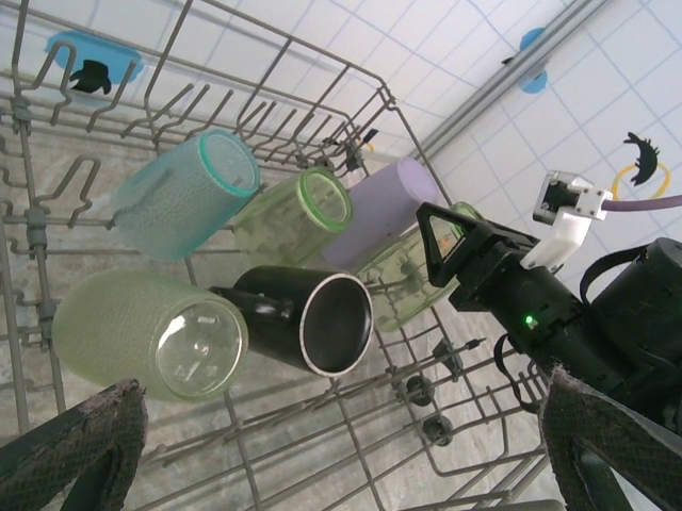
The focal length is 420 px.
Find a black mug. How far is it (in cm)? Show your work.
Position in the image: (309, 318)
Opposite edges: (285, 362), (295, 268)
Size in pixels = sqrt((295 - 285)^2 + (362 - 268)^2) = 95 px
Actual size: about 7.1 cm
Distance from the camera = focal length * actual size / size in pixels = 420 * 7.1 / 95 = 31.4 cm
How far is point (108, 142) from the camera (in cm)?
41.7
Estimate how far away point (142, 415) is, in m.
0.10
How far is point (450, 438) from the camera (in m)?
0.47
